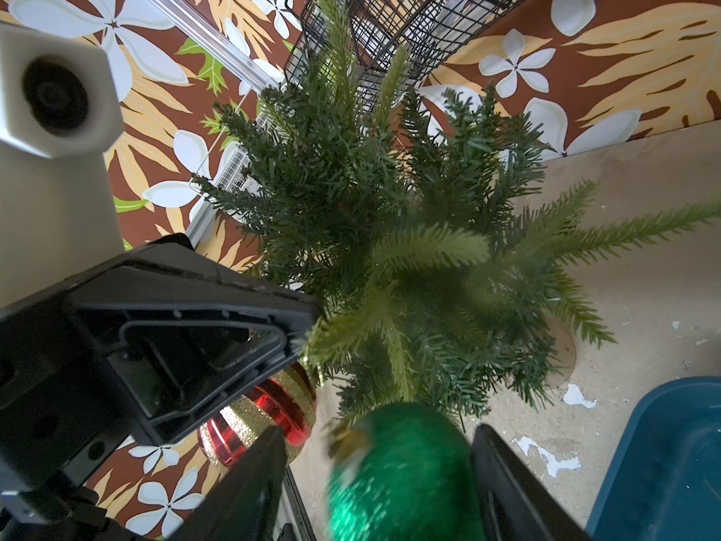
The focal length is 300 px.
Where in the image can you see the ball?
(404, 473)

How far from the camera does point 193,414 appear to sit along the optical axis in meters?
0.12

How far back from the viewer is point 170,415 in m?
0.12

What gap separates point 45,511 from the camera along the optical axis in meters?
0.11

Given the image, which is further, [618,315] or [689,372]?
[618,315]

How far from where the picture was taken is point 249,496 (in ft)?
0.24

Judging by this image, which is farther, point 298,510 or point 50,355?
point 298,510

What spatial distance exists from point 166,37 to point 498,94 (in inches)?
26.42

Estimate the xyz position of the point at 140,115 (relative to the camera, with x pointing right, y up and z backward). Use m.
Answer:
(-0.442, 0.291, -0.635)

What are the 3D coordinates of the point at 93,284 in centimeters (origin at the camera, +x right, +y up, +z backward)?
(-9.1, -0.5, -10.9)

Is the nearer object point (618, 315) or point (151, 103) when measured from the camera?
point (618, 315)

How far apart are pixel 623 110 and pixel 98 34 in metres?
0.90

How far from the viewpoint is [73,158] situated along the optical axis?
0.11m

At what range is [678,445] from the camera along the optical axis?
0.23 metres

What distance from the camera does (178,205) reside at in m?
0.67

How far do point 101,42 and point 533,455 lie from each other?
0.94m

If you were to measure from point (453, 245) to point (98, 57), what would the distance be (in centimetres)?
14.8

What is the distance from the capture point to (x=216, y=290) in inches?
4.45
